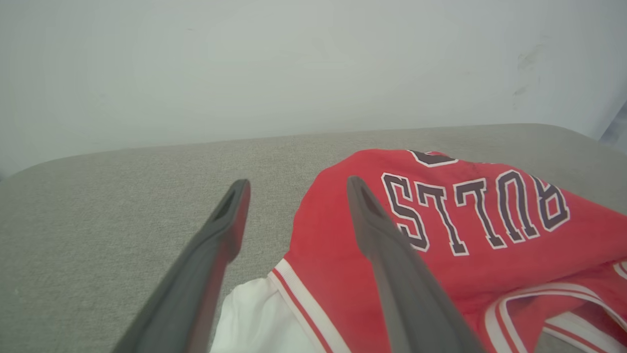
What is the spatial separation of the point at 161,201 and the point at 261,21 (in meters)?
0.399

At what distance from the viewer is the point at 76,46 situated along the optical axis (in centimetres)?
43.7

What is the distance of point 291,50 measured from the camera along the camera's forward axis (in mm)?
514

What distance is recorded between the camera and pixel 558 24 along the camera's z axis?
589mm

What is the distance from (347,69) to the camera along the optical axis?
1.834 ft

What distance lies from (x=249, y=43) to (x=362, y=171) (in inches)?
16.34

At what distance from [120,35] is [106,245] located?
437 millimetres

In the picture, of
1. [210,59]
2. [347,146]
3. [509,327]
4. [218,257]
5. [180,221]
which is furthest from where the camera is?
[210,59]

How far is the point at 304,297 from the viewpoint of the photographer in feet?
0.609

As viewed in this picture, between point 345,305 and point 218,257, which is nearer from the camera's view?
point 218,257

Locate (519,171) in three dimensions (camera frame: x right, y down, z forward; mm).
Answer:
(186, -4, 218)

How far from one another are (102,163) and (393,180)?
0.417 meters

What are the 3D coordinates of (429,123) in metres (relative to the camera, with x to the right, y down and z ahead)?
(0.326, -0.150, 0.686)

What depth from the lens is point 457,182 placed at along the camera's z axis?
8.90 inches

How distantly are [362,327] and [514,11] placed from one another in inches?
30.50

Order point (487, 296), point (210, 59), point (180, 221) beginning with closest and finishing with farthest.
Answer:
point (487, 296)
point (180, 221)
point (210, 59)

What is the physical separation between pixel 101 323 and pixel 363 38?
0.604m

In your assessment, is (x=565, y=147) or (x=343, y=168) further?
(x=565, y=147)

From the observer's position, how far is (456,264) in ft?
0.640

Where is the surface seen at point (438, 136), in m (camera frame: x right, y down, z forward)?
(0.224, -0.072, 0.436)

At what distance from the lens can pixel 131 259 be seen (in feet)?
0.707

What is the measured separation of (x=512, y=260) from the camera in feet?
0.634
